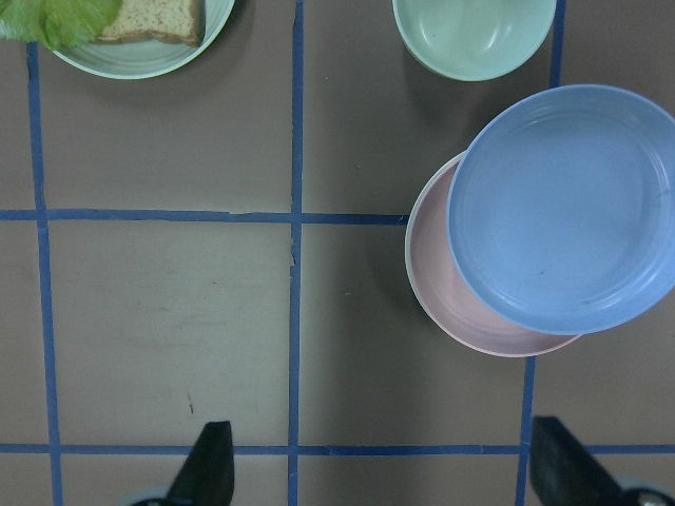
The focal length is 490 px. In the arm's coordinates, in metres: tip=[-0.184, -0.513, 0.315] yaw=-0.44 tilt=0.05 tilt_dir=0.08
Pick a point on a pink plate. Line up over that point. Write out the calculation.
Pink plate: at (444, 295)
Going straight down, the gripper lands at: (342, 284)
Error right in the image ~ 0.098 m
Error up in the image ~ -0.013 m
Image right, in the arm's axes = (cos(yaw), sin(yaw)) = (cos(-0.44), sin(-0.44)) = (0.905, -0.426)
Image up, in the arm's axes = (-sin(yaw), cos(yaw)) = (0.426, 0.905)
Move = error right * image right + error up * image up = 0.098 * (0.905, -0.426) + (-0.013) * (0.426, 0.905) = (0.083, -0.054) m
Target = tip + move = (-0.184, -0.513) + (0.083, -0.054) = (-0.101, -0.567) m
Length of the move = sqrt(0.083**2 + (-0.054)**2) = 0.099 m
Lined up already (within 0.02 m)? 0.099 >= 0.02, so no
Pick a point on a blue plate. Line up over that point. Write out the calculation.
Blue plate: at (561, 202)
Going straight down, the gripper lands at: (342, 284)
Error right in the image ~ 0.184 m
Error up in the image ~ 0.074 m
Image right, in the arm's axes = (cos(yaw), sin(yaw)) = (cos(-0.44), sin(-0.44)) = (0.905, -0.426)
Image up, in the arm's axes = (-sin(yaw), cos(yaw)) = (0.426, 0.905)
Move = error right * image right + error up * image up = 0.184 * (0.905, -0.426) + 0.074 * (0.426, 0.905) = (0.198, -0.011) m
Target = tip + move = (-0.184, -0.513) + (0.198, -0.011) = (0.014, -0.524) m
Length of the move = sqrt(0.198**2 + (-0.011)**2) = 0.198 m
Lined up already (within 0.02 m)? 0.198 >= 0.02, so no
